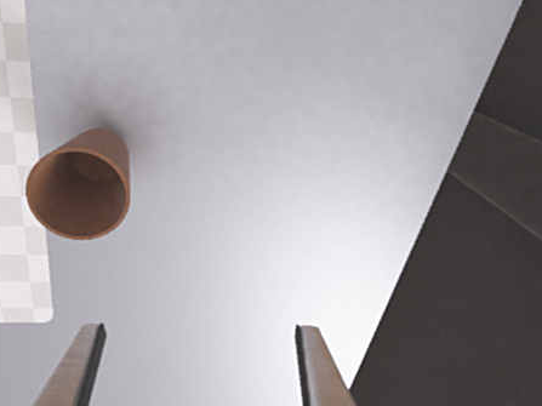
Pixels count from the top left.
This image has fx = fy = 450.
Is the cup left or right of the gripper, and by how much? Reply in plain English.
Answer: Looks like 0.122 m to the left.
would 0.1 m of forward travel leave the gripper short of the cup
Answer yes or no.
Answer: yes
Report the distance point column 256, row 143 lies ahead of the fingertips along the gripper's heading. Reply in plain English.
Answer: Close to 0.266 m.
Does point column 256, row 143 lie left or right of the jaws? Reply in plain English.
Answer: Confirmed: right.
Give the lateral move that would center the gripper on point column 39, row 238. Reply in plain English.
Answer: Probably 0.172 m to the left.
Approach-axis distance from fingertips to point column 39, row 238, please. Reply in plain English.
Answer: It's 0.226 m.
